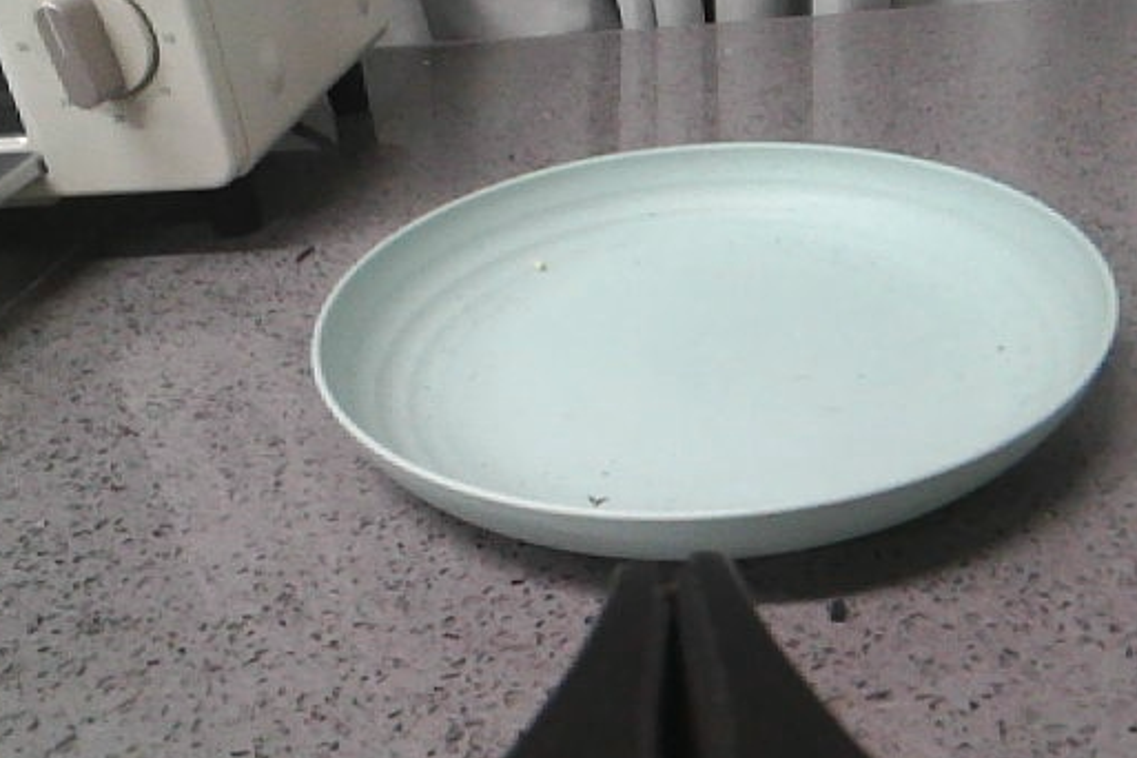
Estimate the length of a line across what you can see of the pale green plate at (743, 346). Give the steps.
Actual size ~ 18.4 cm
Edges: (313, 360), (1108, 341)
Size in the image = sqrt((1108 - 313)**2 + (360 - 341)**2) = 795 px
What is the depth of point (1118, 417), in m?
0.265
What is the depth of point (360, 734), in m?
0.196
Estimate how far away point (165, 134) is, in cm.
35.8
